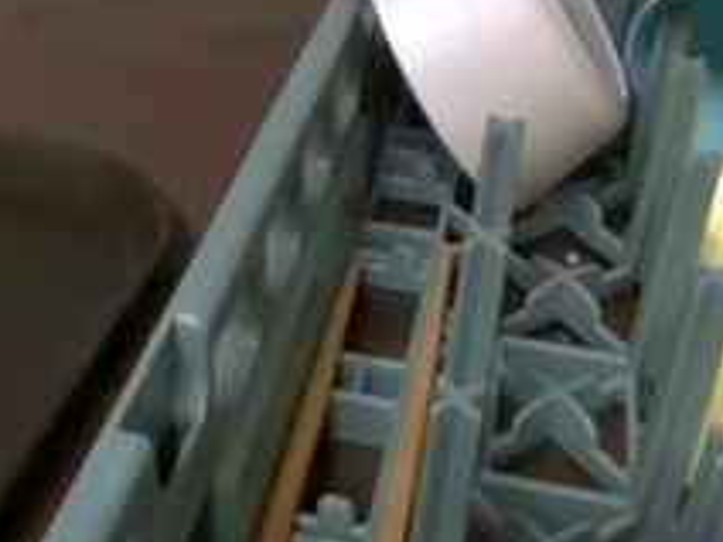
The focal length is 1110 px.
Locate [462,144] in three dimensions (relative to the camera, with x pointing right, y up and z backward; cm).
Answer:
(3.2, 4.0, -34.8)

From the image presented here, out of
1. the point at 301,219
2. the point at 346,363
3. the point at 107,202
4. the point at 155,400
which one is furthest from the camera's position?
the point at 107,202

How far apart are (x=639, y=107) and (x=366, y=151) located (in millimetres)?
103

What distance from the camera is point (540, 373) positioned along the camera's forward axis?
1.128 feet

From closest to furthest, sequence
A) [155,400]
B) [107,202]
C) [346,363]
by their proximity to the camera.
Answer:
[155,400] → [346,363] → [107,202]

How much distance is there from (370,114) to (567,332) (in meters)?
0.101

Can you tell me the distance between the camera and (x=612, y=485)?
30.6cm

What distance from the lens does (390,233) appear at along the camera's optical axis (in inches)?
15.19

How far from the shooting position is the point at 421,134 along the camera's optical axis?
17.29 inches

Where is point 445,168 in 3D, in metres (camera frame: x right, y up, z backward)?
(0.032, 0.040, -0.421)

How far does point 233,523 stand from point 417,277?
135 mm

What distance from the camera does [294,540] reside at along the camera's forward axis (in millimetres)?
284

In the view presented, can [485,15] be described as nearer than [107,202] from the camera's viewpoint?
Yes

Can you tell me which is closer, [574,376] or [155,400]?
[155,400]

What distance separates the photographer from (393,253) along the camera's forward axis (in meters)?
0.374

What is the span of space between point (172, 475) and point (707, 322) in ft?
0.405

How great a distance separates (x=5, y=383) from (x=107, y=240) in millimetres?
73

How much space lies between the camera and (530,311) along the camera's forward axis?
1.165ft

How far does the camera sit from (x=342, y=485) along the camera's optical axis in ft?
1.028

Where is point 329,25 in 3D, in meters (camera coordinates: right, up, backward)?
(-0.010, 0.075, -0.334)

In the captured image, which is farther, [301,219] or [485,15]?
[485,15]

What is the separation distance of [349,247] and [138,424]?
0.172m

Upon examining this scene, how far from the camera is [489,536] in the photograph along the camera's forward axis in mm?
298
